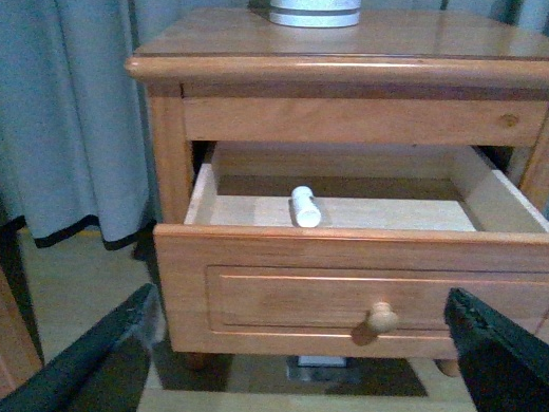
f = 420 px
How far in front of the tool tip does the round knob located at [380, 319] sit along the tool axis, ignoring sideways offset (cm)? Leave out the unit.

21

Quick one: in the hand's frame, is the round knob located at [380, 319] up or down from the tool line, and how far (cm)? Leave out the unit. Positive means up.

-21

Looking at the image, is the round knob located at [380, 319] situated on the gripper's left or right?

right

